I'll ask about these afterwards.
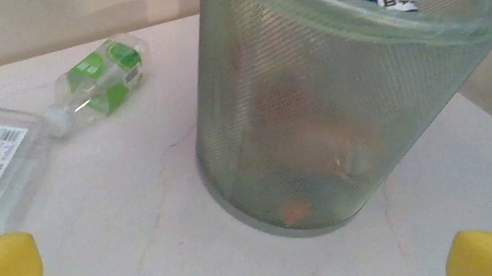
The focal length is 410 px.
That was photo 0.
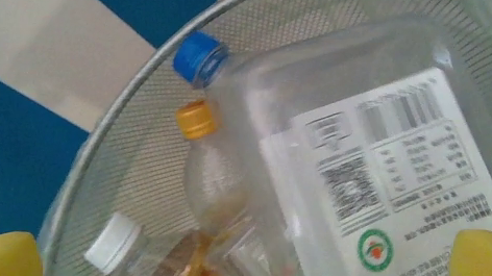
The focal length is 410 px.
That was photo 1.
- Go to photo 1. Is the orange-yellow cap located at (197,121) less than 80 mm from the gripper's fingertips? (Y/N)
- N
